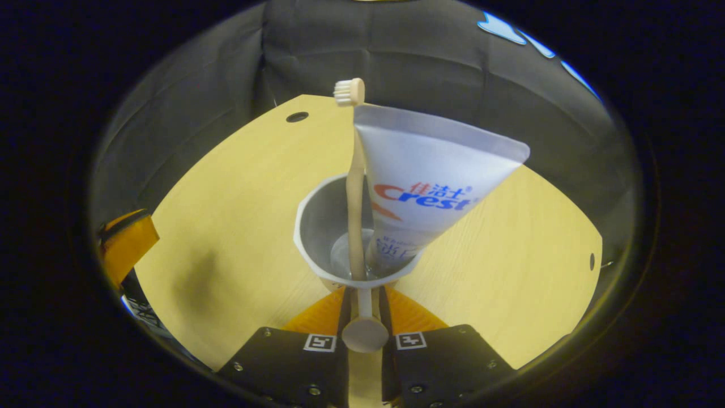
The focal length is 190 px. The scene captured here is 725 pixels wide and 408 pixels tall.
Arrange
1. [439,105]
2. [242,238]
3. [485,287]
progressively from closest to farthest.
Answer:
[485,287]
[242,238]
[439,105]

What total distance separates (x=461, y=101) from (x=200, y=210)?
1.959ft

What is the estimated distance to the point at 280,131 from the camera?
359mm

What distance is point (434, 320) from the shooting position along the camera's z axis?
8.3 cm

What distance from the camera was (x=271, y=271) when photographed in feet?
0.656

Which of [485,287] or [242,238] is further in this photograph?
[242,238]

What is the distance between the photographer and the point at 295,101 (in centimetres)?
45.7

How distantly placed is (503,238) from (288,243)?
288 mm

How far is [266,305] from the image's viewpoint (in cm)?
17.7

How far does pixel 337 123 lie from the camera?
0.354 metres

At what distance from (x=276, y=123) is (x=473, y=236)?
1.652ft

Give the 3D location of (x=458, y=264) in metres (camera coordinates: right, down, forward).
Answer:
(0.117, 0.057, 0.189)

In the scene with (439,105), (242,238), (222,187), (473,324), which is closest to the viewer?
(473,324)

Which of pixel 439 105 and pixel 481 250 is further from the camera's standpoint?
pixel 439 105

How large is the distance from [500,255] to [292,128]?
18.78 inches

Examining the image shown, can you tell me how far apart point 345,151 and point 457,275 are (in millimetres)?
272

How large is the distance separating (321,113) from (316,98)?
142 mm

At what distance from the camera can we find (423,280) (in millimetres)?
185

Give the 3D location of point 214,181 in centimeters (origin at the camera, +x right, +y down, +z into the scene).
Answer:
(-29.7, -9.6, 29.4)

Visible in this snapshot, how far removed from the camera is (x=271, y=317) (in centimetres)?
16.8

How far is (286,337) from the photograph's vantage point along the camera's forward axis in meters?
0.064

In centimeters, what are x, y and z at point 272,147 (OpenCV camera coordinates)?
(-17.4, -17.4, 32.7)

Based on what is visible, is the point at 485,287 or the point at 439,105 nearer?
the point at 485,287
